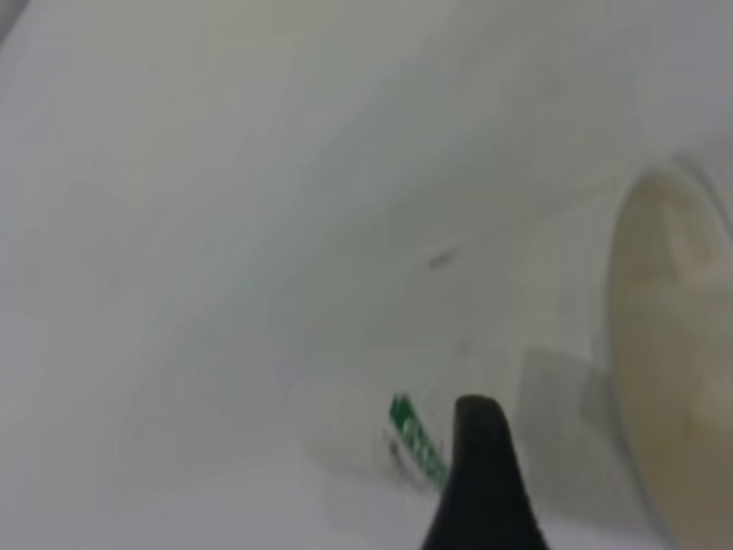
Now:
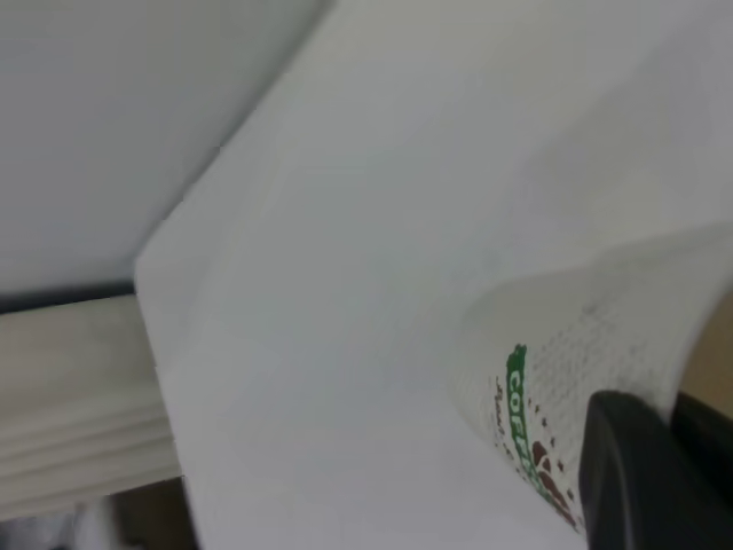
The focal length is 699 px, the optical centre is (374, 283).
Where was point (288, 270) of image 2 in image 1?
[19, 262]
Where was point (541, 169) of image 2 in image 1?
[243, 148]
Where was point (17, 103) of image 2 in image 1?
out of view
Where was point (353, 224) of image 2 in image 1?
[78, 208]
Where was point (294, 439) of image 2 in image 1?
[36, 446]
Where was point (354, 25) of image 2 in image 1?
out of view
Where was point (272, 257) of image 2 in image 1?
[2, 248]
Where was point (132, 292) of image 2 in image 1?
out of view
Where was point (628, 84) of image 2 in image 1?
[309, 61]
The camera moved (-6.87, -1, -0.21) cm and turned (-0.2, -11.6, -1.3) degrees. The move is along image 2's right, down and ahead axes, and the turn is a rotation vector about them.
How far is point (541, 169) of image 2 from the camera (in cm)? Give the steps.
Same point in image 1: (243, 148)
Lens distortion: small
Corrected for the turn = (243, 148) rotated by (0.2, 11.6, 1.3) degrees = (389, 146)
Parallax in x = 389 − 541 = -152 px
Pixels from centre = 389 − 374 = 15 px
Depth = (focal length × move right − pixels from centre × move ahead) / parallax = (699 × (-6.87) − 15 × (-0.21)) / (-152) = (-4802.13 − (-3.15)) / (-152) = -4798.98 / (-152) = 31.6 cm
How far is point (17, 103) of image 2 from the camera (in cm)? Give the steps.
Same point in image 1: out of view, so can't triangulate
Depth ≈ 43.7 cm
